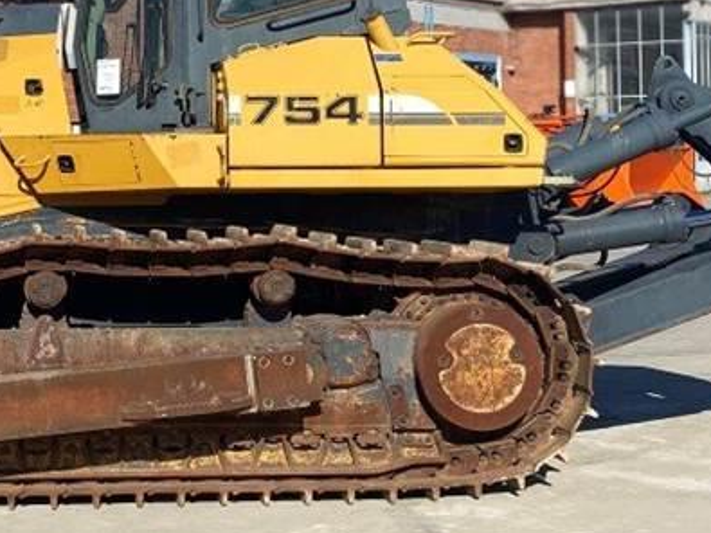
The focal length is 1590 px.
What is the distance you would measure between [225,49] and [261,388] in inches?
63.4

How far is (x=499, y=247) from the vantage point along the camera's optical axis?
7.64 m

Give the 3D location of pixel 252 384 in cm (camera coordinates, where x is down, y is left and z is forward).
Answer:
(52, 46, 711)

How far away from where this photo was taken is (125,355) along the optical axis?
723 centimetres

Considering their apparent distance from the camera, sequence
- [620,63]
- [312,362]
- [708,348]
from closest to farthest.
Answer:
[312,362] → [708,348] → [620,63]

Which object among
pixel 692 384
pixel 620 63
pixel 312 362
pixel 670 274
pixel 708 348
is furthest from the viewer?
pixel 620 63

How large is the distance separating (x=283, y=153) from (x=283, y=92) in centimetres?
28

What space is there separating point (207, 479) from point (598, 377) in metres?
4.63

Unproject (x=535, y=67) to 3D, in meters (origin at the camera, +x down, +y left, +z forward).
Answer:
(-5.31, -4.75, 42.97)

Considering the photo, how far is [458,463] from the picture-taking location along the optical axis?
25.1 feet

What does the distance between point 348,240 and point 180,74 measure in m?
1.11

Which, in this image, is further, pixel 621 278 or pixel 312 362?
pixel 621 278

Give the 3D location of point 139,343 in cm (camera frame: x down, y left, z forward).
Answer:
(35, 99, 726)

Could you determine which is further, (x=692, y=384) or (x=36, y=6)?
(x=692, y=384)

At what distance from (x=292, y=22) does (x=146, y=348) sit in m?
1.71

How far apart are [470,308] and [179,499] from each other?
5.26 feet

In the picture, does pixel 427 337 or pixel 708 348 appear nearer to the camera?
pixel 427 337

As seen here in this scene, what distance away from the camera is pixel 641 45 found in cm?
4091

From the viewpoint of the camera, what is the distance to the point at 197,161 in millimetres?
7132

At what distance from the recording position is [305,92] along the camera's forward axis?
7.20m

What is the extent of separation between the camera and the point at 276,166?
23.5 feet

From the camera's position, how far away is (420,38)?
7705 mm

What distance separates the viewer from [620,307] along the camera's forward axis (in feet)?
27.6
